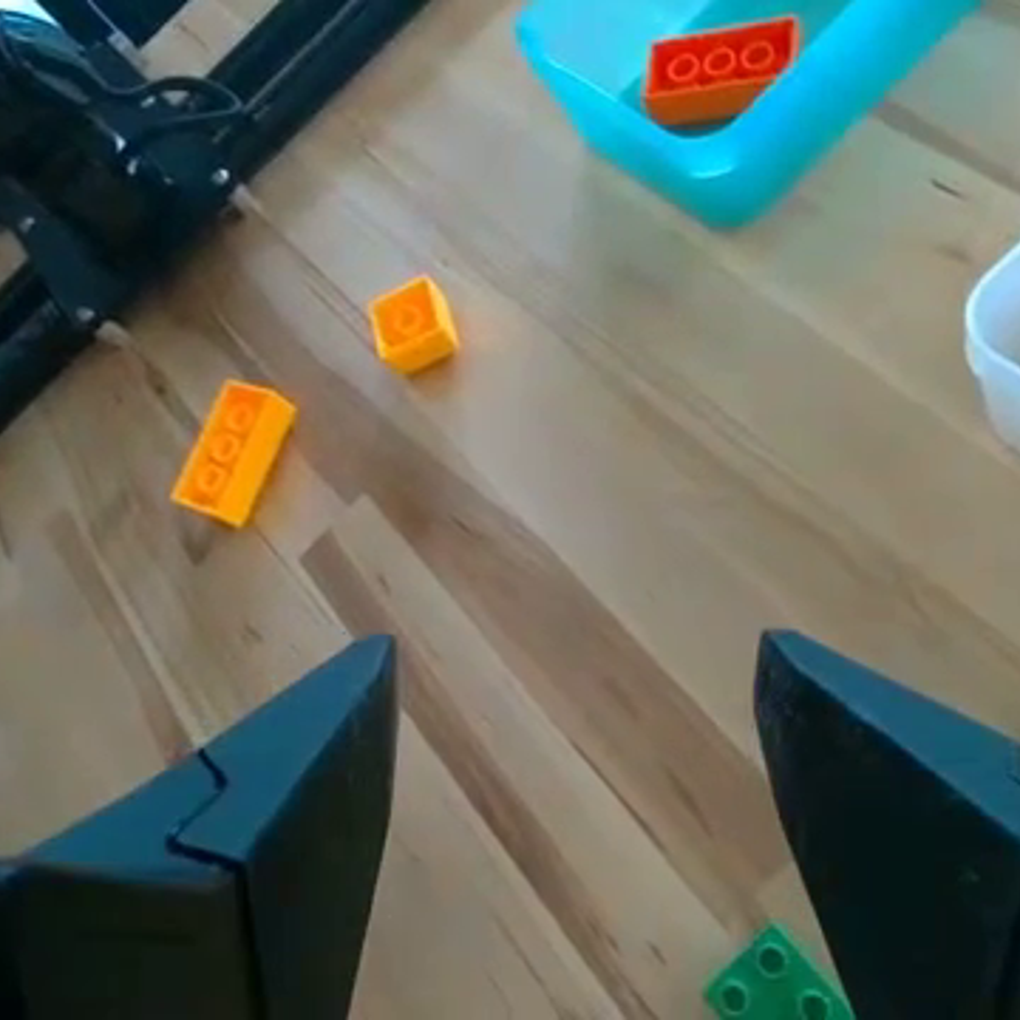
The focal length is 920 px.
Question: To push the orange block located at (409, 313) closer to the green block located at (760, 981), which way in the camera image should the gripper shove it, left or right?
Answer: right

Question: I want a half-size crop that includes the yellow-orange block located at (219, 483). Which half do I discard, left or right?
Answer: right

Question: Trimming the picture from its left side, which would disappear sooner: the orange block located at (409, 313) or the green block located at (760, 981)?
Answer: the orange block

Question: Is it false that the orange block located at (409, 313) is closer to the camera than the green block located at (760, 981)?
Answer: yes

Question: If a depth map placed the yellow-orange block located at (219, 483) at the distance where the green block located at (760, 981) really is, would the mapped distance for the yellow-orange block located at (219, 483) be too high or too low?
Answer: too low

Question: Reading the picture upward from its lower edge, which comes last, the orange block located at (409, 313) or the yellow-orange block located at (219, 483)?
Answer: the orange block

